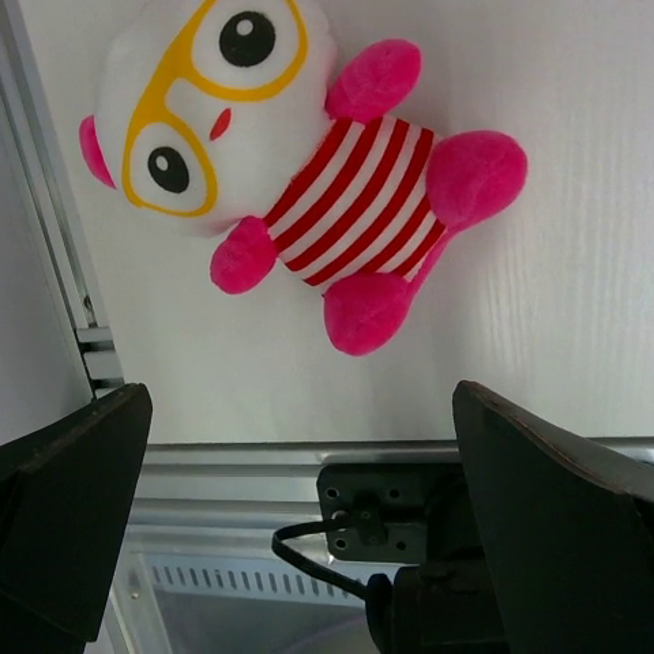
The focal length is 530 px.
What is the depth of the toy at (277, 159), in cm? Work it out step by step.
True size ≈ 11.0 cm
Opposite edges: (213, 232), (383, 41)
Size in the image = √((383 - 213)² + (232 - 41)²) = 256 px
Distance from the camera = focal length × true size / size in the image = 530 × 11.0 / 256 = 22.8 cm
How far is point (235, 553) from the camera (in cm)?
39.3
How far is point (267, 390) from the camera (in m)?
0.341
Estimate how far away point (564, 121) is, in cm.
25.1
